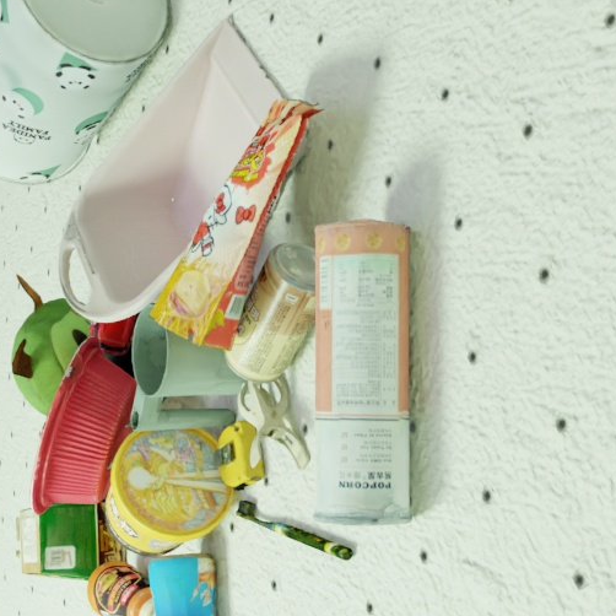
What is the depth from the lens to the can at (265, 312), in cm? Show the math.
Opposite edges: (307, 246), (251, 382)
True size across the line of sight ~ 12.3 cm
Size in pixels = sqrt((307 - 251)**2 + (382 - 246)**2) = 147 px
Focal length ~ 1130 px
Depth = focal length * true size / size in pixels = 1130 * 12.3 / 147 = 94.6 cm
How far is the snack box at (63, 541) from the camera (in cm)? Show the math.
Opposite edges: (18, 550), (122, 551)
True size across the line of sight ~ 12.5 cm
Size in pixels = sqrt((122 - 18)**2 + (551 - 550)**2) = 104 px
Depth = focal length * true size / size in pixels = 1130 * 12.5 / 104 = 135.8 cm
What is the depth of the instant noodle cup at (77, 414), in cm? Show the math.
Opposite edges: (99, 341), (39, 513)
True size across the line of sight ~ 18.8 cm
Size in pixels = sqrt((99 - 39)**2 + (513 - 341)**2) = 182 px
Depth = focal length * true size / size in pixels = 1130 * 18.8 / 182 = 116.7 cm
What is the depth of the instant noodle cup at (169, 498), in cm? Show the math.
Opposite edges: (104, 498), (235, 498)
True size across the line of sight ~ 12.8 cm
Size in pixels = 235 - 104 = 131 px
Depth = focal length * true size / size in pixels = 1130 * 12.8 / 131 = 110.4 cm
